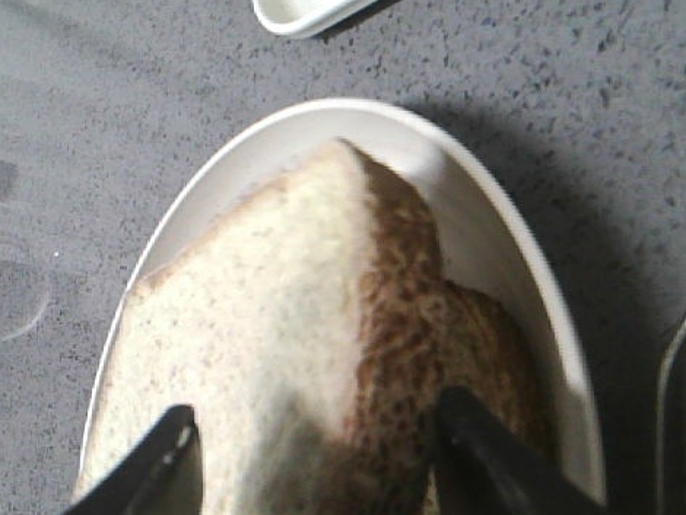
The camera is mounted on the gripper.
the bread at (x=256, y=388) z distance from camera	5.5 inches.
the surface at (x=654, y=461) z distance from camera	5.4 inches.
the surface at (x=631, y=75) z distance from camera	6.3 inches.
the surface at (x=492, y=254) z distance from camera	6.2 inches.
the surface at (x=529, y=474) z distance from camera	3.4 inches.
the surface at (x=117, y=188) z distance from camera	13.4 inches.
